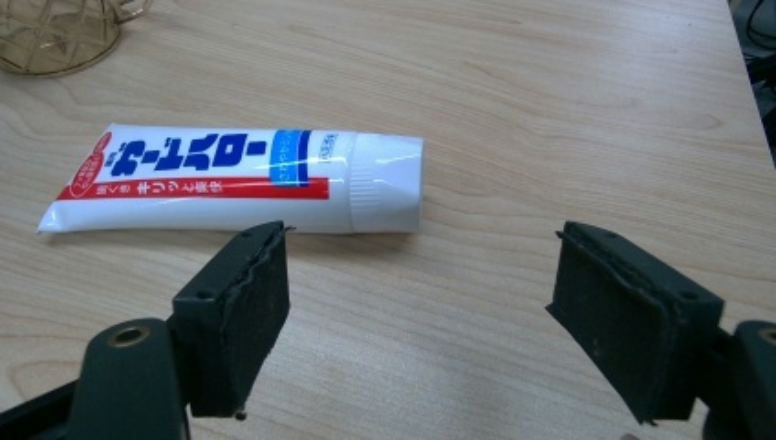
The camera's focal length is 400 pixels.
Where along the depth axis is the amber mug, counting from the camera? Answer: 22.3 centimetres, roughly.
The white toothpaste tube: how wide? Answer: About 4.0 centimetres, judging by the image.
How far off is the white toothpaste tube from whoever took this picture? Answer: Looks like 15.0 centimetres.
